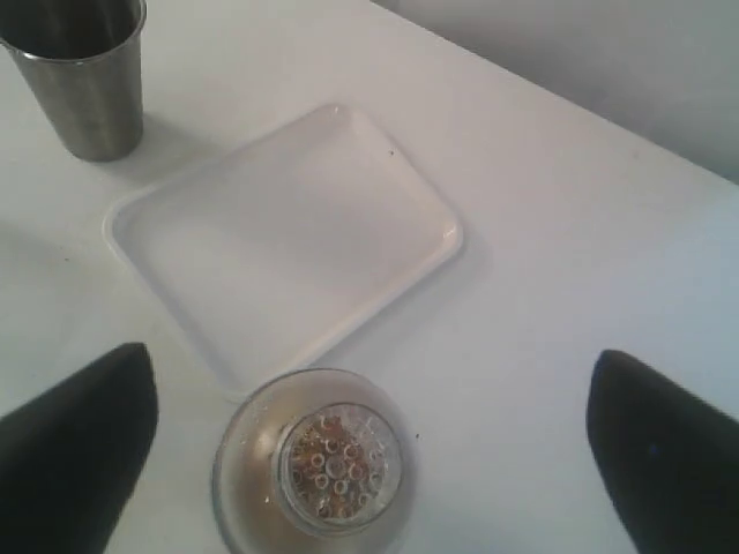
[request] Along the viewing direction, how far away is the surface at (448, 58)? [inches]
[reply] Roughly 23.0 inches from the viewpoint.
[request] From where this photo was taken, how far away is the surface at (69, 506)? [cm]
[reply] The camera is 8.9 centimetres from the surface at (69, 506).
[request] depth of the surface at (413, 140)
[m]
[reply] Maybe 0.528 metres.
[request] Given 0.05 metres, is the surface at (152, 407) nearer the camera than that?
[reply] no
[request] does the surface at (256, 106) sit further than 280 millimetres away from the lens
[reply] yes
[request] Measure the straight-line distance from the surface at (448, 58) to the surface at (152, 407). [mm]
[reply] 537 millimetres
